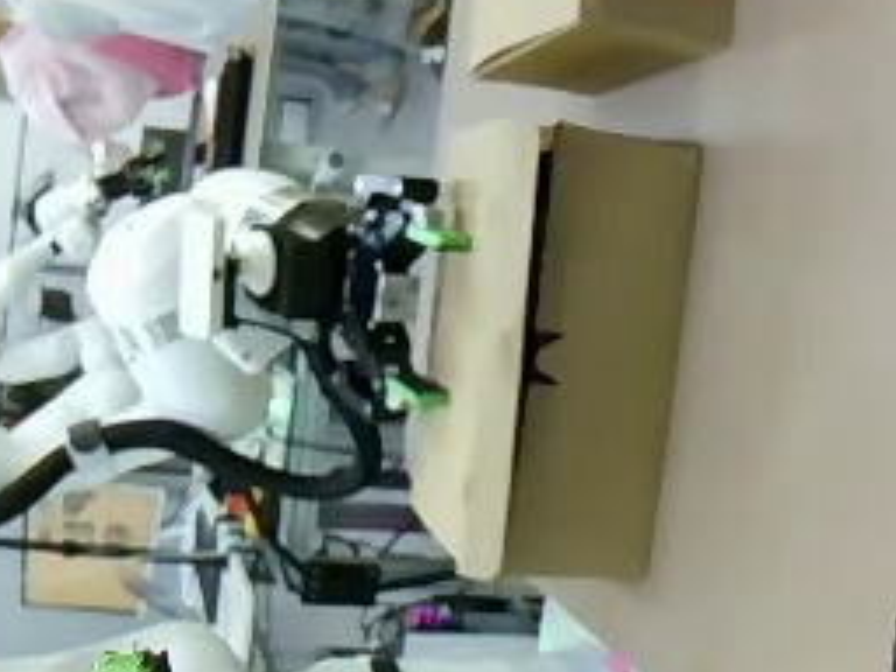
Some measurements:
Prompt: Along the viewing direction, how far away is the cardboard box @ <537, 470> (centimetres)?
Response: 66.1

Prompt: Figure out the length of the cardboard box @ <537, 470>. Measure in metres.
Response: 0.234

